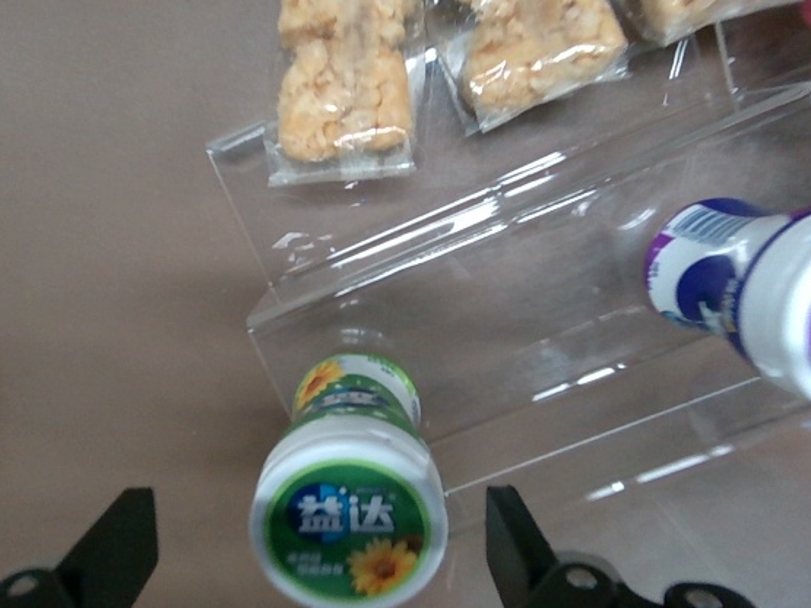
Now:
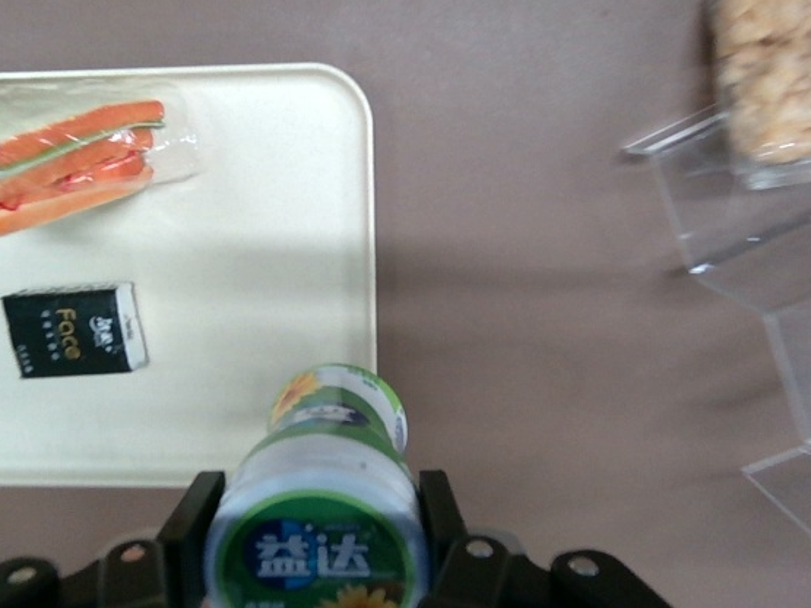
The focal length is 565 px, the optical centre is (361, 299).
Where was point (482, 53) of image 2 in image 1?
[64, 32]
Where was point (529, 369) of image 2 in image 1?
[141, 381]
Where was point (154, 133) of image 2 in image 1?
out of view
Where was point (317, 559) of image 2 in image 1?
moved
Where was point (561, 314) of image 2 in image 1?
[170, 323]
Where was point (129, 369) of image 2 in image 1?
out of view
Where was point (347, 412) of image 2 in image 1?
moved
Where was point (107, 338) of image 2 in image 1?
out of view
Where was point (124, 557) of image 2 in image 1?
on the gripper
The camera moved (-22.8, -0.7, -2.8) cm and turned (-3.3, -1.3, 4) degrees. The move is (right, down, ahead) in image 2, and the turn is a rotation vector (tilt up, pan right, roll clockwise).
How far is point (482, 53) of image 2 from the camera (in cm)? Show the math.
In image 1: (64, 32)
Lens distortion: small
Without the rotation = (64, 32) rotated by (3.3, 1.3, -4) degrees = (53, 16)
Shift in x = 53 − 482 = -429 px
Pixels from centre = 53 − 361 = -308 px
Depth = (focal length × move right − pixels from centre × move ahead) ÷ shift = (565 × (-22.8) − (-308) × (-2.8)) ÷ (-429) = (-12882 − 862.4) ÷ (-429) = -13744.4 ÷ (-429) = 32.0 cm
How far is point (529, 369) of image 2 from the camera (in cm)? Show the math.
In image 1: (141, 381)
Lens distortion: small
Without the rotation = (141, 381) rotated by (3.3, 1.3, -4) degrees = (162, 362)
Shift in x = 162 − 529 = -367 px
Pixels from centre = 162 − 361 = -199 px
Depth = (focal length × move right − pixels from centre × move ahead) ÷ shift = (565 × (-22.8) − (-199) × (-2.8)) ÷ (-367) = (-12882 − 557.2) ÷ (-367) = -13439.2 ÷ (-367) = 36.6 cm
